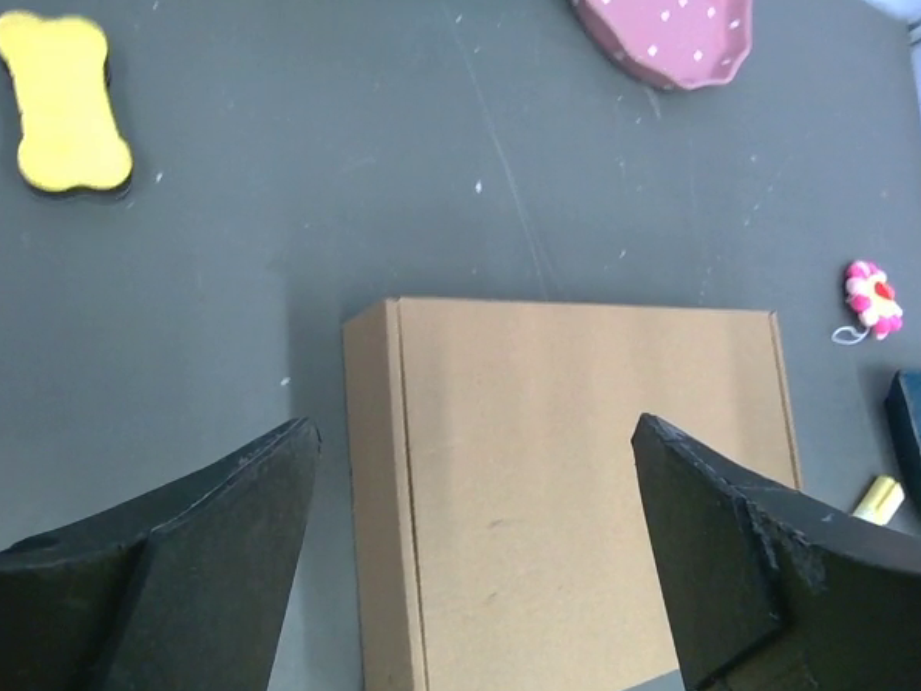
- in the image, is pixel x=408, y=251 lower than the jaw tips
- No
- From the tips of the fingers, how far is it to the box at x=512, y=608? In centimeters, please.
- 13.7 cm
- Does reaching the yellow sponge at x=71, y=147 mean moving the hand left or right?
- Left
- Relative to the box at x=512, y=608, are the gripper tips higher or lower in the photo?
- Higher
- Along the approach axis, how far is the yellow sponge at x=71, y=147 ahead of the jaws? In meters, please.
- 0.131 m
